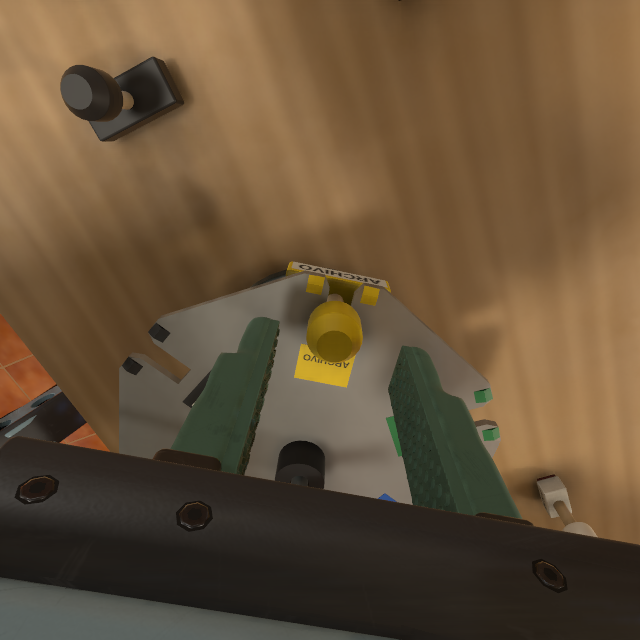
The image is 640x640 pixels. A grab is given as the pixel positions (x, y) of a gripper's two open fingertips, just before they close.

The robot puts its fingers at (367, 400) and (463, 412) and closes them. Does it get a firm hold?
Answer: No

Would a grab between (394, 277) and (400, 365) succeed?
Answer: No

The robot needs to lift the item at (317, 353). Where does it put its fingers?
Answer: [[332, 280], [337, 367]]

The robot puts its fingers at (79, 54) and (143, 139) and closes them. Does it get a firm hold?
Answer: Yes

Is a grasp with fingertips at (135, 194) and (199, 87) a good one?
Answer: No

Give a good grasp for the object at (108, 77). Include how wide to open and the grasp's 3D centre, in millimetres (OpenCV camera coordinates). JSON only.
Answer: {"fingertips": [[112, 48], [116, 145]], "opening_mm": 44, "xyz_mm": [-106, -114, 210]}

